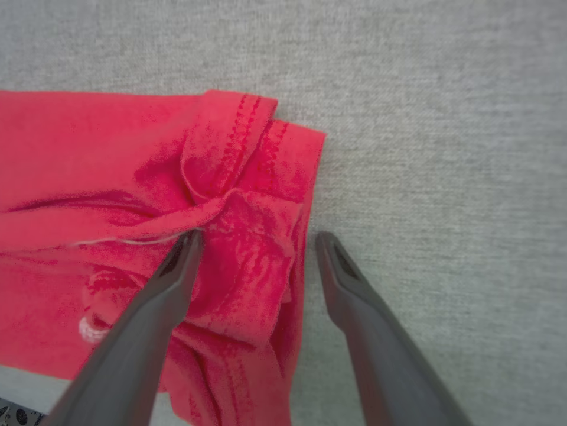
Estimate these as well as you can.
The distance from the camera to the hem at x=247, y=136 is 0.090 metres.
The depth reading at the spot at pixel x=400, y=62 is 0.094 metres.
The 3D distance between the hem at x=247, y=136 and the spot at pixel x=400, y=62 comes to 0.053 metres.
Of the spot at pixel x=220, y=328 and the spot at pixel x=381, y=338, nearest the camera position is the spot at pixel x=381, y=338.
